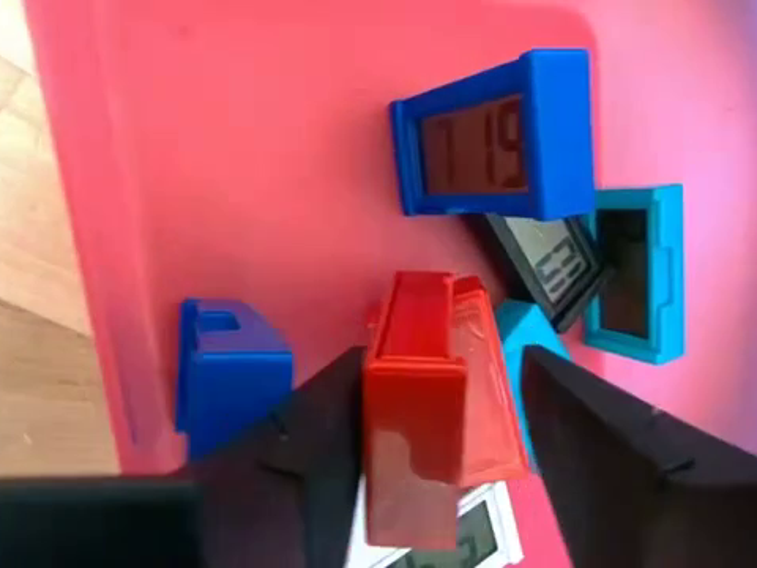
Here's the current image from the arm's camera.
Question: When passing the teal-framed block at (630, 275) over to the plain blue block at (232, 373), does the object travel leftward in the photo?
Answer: yes

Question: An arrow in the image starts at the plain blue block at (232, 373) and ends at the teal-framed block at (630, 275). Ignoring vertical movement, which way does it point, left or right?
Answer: right

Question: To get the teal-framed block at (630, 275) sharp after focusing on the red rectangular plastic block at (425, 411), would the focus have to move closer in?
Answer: no

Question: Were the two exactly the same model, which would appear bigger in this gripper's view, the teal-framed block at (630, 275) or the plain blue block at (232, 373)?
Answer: the plain blue block

